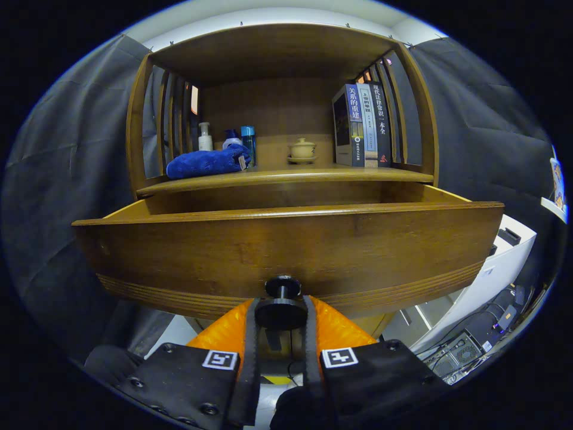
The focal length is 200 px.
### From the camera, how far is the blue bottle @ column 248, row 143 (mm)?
548 mm.

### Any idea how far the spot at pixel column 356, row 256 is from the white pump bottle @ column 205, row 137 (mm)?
602 mm.

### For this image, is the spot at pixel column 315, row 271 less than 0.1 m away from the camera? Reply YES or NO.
NO.

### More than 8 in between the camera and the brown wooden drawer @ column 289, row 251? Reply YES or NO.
NO.

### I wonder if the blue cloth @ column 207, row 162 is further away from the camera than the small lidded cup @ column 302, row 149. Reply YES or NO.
NO.

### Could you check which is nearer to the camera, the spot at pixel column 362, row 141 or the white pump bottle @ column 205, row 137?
The spot at pixel column 362, row 141.

